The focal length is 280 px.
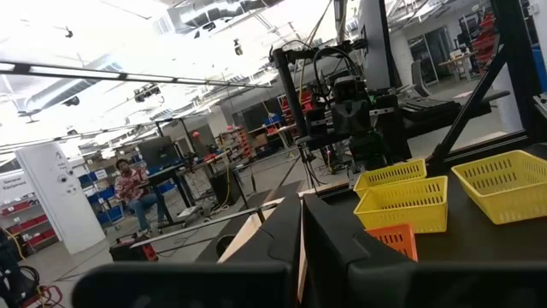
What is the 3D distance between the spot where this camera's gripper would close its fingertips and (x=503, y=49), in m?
0.724

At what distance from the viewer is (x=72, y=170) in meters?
4.051

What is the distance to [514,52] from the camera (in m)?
0.587

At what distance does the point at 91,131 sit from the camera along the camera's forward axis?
167.80 inches

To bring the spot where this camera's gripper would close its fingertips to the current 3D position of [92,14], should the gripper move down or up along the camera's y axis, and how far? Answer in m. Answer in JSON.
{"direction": "up", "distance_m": 1.565}

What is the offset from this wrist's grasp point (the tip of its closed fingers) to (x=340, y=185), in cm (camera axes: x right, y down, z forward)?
(15.3, 5.3, 59.1)

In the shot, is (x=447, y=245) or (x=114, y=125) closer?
(x=447, y=245)

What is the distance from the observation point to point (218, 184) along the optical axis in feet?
12.188

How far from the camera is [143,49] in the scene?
143.61 inches

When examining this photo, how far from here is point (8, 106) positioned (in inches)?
148.09

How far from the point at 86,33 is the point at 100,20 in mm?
226

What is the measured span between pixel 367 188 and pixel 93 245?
4598 millimetres

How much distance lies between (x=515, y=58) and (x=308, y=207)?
746mm

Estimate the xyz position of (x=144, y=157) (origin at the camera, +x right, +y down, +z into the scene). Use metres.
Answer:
(-1.818, 0.015, 3.801)

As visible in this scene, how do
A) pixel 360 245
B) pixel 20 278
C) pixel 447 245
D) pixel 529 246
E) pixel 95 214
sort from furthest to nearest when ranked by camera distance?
1. pixel 95 214
2. pixel 20 278
3. pixel 447 245
4. pixel 529 246
5. pixel 360 245

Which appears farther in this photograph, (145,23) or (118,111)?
(118,111)

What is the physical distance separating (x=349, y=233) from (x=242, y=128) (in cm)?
454.7

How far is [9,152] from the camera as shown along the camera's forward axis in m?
3.764

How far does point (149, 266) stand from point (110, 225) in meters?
4.923

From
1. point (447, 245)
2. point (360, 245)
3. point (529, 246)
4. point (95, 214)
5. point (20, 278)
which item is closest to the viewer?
point (360, 245)

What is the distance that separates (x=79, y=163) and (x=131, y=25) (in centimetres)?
225.9

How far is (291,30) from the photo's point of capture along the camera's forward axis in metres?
4.286

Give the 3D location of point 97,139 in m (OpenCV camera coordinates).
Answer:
(-2.776, -0.276, 4.279)

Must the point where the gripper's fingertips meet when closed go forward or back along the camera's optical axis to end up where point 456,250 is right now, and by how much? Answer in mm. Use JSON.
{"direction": "forward", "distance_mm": 275}

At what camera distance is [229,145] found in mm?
4482

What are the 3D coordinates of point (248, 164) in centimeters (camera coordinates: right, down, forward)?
(-44.9, 12.9, 451.2)
